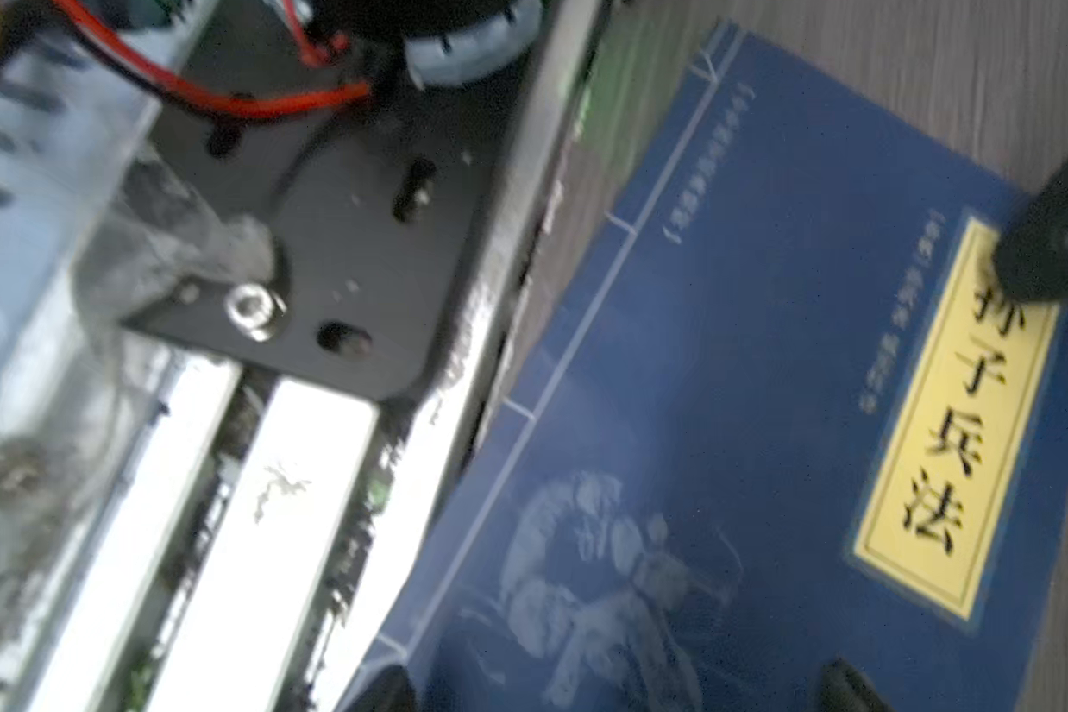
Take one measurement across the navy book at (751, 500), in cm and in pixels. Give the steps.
True size ≈ 13.0 cm
Endpoints: (520, 373), (1029, 653)
Apparent size = sqrt((1029 - 520)^2 + (653 - 373)^2) = 581 px
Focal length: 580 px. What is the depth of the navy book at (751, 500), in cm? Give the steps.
Depth = focal length * true size / apparent size = 580 * 13.0 / 581 = 13.0 cm
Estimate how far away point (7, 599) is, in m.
0.11
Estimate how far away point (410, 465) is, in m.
0.13
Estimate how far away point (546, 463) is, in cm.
12.6
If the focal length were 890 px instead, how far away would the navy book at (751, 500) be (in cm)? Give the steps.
Depth = focal length * true size / apparent size = 890 * 13.0 / 581 = 19.9 cm
